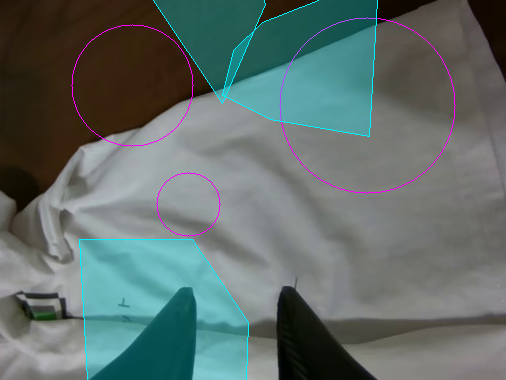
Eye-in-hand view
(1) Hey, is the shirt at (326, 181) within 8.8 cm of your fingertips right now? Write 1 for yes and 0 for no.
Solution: 0
